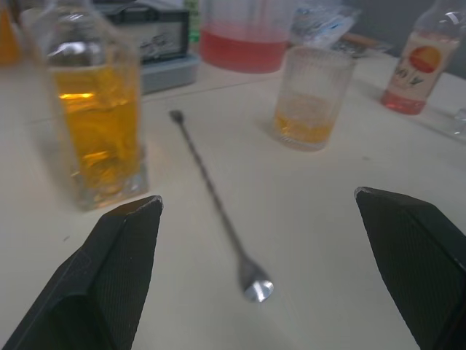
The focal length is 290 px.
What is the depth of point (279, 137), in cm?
32.5
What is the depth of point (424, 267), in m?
0.067
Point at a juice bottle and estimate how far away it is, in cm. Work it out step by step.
Position in the image: (432, 44)
Edge pixels: (406, 45), (447, 64)
Span in the image = sqrt((447 - 406)^2 + (64 - 45)^2) = 45 px
True span: about 6.1 cm
Depth = focal length * true span / span in the image = 290 * 6.1 / 45 = 39.3 cm
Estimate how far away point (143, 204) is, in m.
0.088
